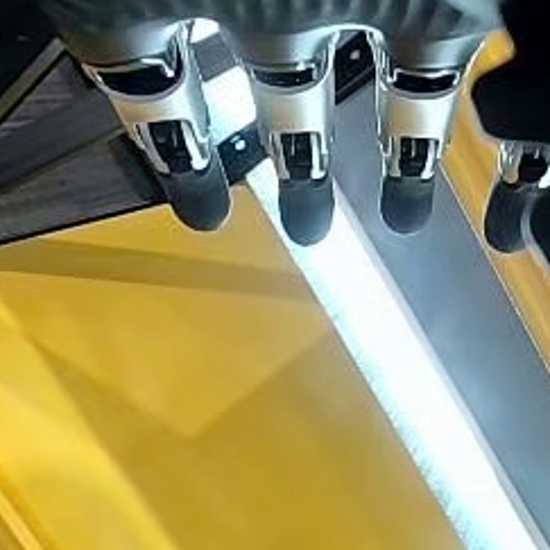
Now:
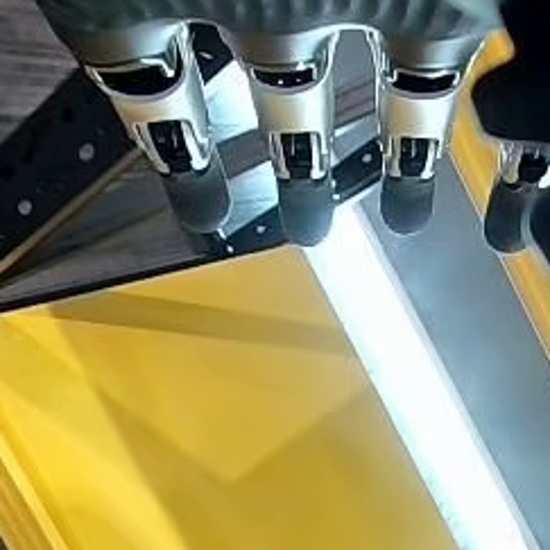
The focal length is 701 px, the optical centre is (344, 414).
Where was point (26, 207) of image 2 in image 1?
out of view
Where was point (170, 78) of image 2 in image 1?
on the gripper
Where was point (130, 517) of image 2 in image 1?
[80, 474]
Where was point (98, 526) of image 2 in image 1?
[45, 485]
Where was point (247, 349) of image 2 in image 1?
[198, 294]
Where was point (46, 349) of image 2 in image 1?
out of view
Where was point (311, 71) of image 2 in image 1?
on the gripper
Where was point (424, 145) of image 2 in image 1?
on the gripper
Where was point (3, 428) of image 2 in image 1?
out of view
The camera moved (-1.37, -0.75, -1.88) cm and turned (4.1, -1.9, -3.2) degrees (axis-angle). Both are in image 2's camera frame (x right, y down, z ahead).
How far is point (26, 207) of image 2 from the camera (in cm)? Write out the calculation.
Same point in image 1: out of view, so can't triangulate
Depth ~ 36.1 cm
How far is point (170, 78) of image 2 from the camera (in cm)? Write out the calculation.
Same point in image 1: it moves with the camera, so can't triangulate
Depth ~ 12.6 cm
